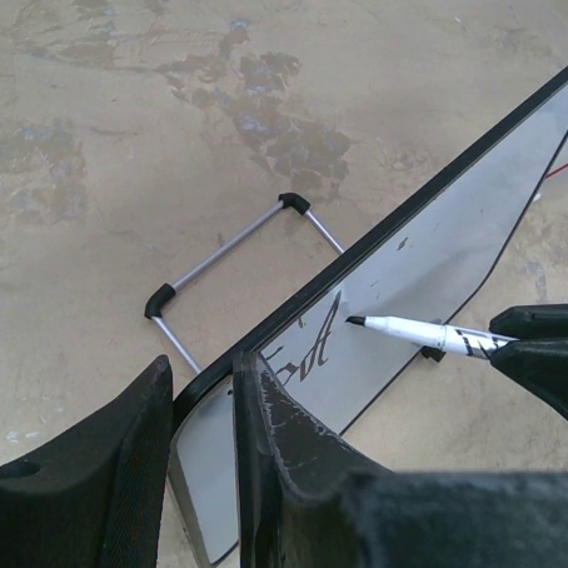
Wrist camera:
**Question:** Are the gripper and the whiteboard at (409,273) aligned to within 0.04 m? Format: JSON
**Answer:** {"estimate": false}

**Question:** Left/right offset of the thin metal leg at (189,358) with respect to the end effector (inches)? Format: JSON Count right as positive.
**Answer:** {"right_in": -1.0}

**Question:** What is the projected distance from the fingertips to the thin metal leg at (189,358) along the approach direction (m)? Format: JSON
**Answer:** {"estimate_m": 0.114}

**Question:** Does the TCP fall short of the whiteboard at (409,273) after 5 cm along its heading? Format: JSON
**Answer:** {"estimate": true}

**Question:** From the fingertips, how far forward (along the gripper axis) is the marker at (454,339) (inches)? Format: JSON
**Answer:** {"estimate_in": 1.2}

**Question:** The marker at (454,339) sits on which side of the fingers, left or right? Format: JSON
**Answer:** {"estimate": "right"}

